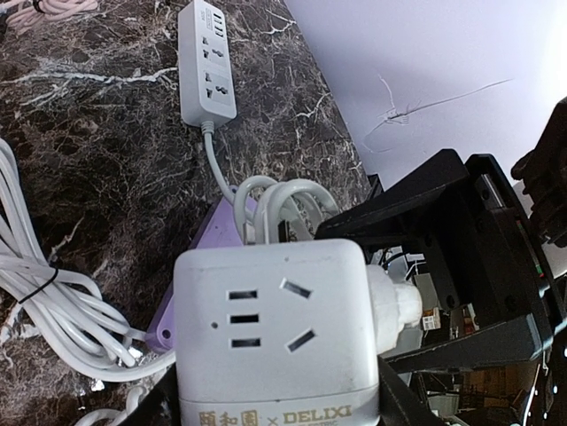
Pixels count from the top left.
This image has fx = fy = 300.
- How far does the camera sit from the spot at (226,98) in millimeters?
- 289 millimeters
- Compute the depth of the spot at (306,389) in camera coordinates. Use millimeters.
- 67 millimeters
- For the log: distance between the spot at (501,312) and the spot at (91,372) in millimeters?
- 222 millimeters
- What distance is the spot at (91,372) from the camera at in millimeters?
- 143 millimeters
